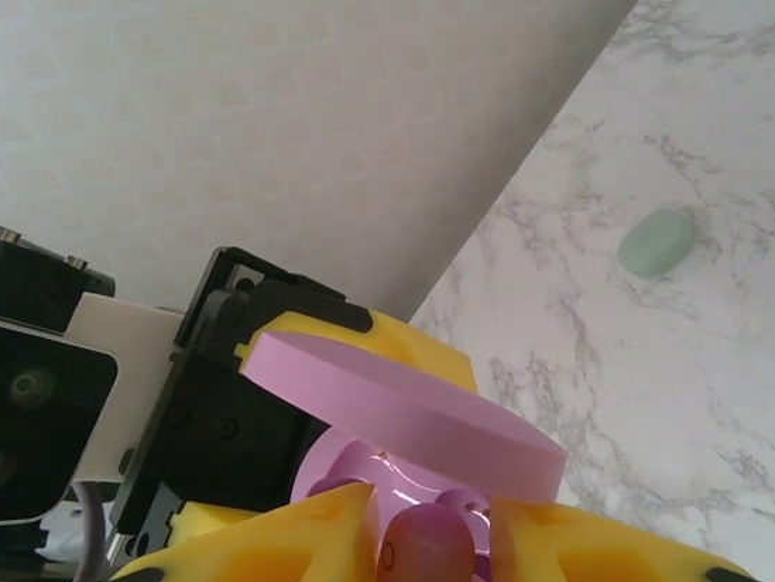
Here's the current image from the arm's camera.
I need the distance from the fingertips to the pink earbud at pixel <424, 569>.
I estimate 1.2 centimeters.

